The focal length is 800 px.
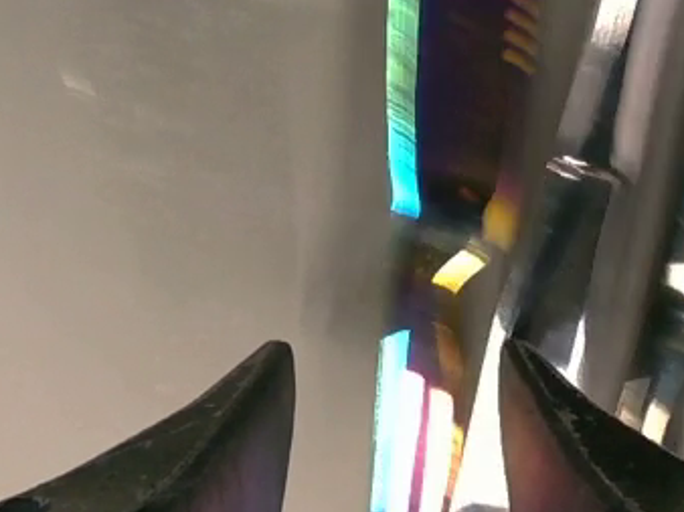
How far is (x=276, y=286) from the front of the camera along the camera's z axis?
16.0 centimetres

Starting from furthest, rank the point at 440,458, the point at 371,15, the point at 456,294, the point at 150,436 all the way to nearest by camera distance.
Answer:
the point at 440,458 > the point at 456,294 > the point at 371,15 > the point at 150,436

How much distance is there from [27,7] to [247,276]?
63 mm

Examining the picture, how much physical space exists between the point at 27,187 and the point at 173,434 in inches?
3.37

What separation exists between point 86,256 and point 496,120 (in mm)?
91

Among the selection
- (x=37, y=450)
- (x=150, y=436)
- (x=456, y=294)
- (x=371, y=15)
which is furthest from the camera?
(x=37, y=450)

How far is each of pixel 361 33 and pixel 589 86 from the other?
0.038 metres

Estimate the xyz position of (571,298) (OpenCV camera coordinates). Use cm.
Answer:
(4.2, 0.8, 14.2)

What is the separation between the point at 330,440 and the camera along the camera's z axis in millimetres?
176

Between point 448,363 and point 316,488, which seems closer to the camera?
point 448,363

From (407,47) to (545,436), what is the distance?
6.6 centimetres

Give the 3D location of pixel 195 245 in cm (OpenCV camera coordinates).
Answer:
(-2.9, -0.2, 16.0)

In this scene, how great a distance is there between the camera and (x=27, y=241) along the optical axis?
0.564ft

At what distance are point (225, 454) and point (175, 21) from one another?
79 millimetres

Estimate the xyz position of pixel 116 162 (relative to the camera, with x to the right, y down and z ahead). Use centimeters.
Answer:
(-4.3, -1.8, 15.6)

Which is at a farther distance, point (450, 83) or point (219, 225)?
point (219, 225)

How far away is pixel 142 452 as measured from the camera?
94 mm

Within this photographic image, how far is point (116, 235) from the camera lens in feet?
0.539

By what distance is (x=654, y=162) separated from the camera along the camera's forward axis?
0.411 ft

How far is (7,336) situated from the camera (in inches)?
7.39

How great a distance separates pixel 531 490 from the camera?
0.107 metres

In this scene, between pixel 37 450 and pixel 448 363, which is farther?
pixel 37 450

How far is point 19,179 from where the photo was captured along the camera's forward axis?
164 millimetres
